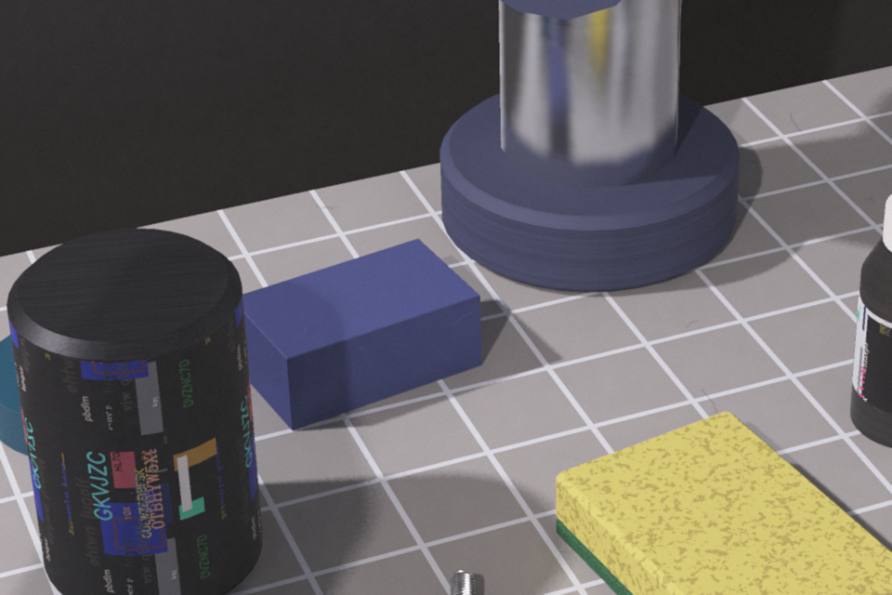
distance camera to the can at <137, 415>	765mm.
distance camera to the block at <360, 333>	895mm.
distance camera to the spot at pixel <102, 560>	798mm.
